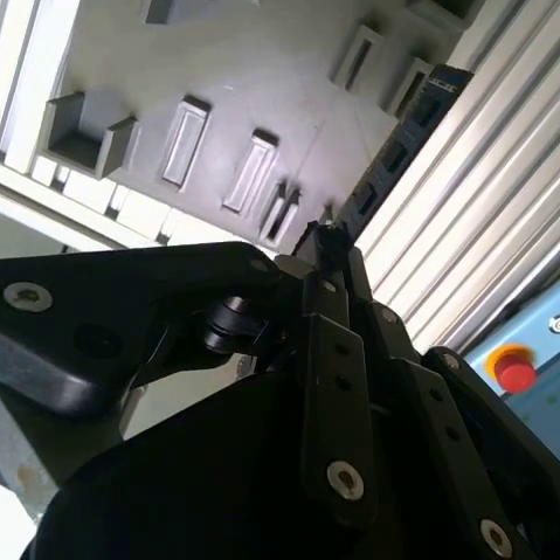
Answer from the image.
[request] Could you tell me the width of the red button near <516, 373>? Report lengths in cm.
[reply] I'd put it at 3.0 cm.
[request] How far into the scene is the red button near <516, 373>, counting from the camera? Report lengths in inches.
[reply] Somewhere near 13.6 in.
